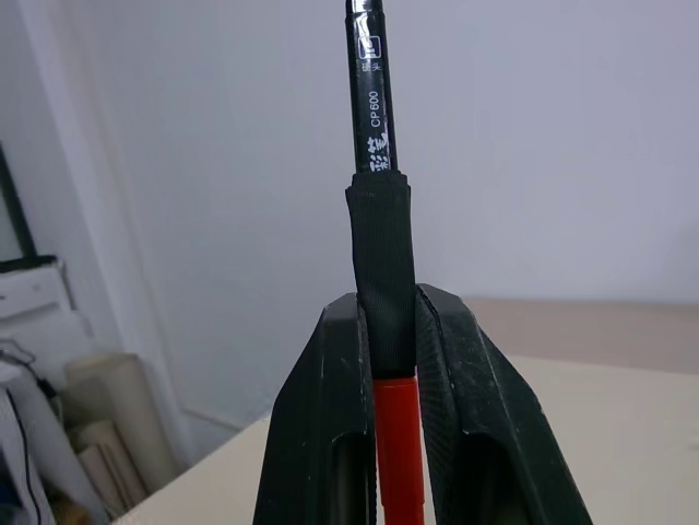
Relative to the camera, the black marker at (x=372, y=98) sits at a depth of 9.5 centimeters.
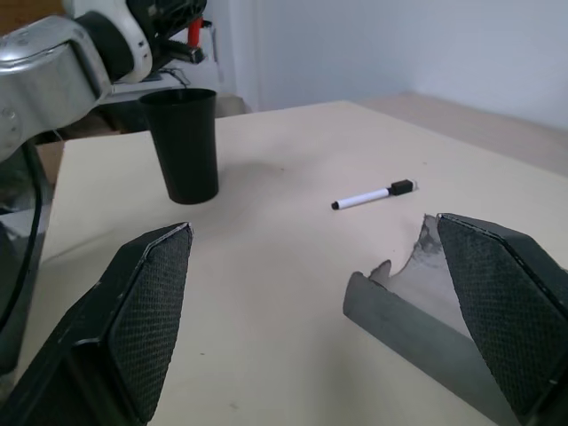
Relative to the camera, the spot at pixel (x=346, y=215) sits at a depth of 36.6 centimeters.
